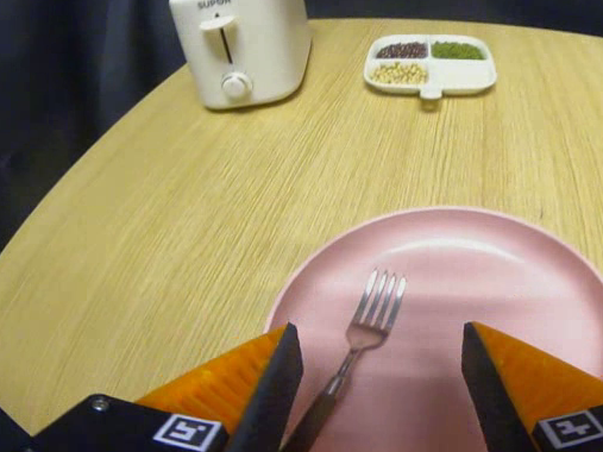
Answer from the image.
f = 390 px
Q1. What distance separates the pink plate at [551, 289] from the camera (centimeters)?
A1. 21.1 cm

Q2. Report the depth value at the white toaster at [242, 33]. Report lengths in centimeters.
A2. 36.3 cm

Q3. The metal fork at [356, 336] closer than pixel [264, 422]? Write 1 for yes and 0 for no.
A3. 0

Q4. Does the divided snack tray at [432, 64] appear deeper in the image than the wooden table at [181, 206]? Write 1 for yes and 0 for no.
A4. 1

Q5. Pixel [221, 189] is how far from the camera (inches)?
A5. 14.0 in

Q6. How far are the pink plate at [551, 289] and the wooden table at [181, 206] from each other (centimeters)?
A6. 31.1 cm

